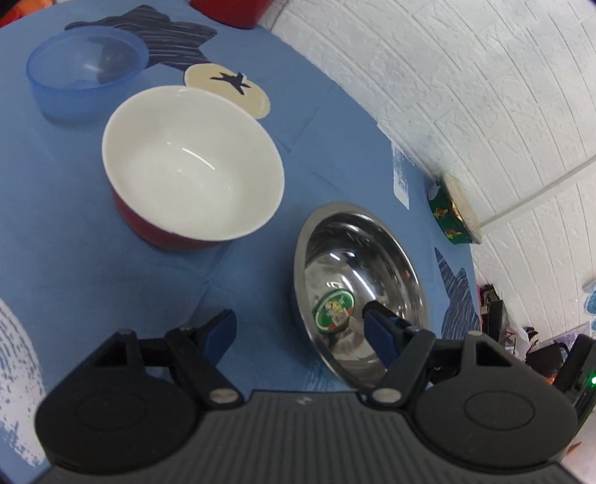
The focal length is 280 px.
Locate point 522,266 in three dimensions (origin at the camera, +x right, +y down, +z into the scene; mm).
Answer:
(645, 57, 651)

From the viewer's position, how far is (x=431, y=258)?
39.2 centimetres

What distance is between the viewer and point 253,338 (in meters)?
0.169

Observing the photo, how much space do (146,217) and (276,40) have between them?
1.610ft

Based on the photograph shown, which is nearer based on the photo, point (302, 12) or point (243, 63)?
point (243, 63)

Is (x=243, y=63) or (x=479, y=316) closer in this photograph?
(x=243, y=63)

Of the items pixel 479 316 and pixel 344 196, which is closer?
pixel 344 196

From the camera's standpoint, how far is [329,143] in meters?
0.337

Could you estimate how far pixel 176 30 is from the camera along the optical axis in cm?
24.9

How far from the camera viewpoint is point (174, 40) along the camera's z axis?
0.781 ft

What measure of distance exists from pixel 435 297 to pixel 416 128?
0.352 m

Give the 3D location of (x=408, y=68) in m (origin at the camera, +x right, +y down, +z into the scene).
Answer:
(0.190, -0.337, 0.419)

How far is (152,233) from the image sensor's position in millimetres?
118

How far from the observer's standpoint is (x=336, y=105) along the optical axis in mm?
417

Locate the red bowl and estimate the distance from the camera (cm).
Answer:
[189,174], 17.4 cm

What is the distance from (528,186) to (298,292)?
2.126ft

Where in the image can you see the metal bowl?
(357, 290)

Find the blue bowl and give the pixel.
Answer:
[85,70]

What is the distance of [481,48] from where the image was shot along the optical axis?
33.5 centimetres

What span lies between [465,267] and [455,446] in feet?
1.780
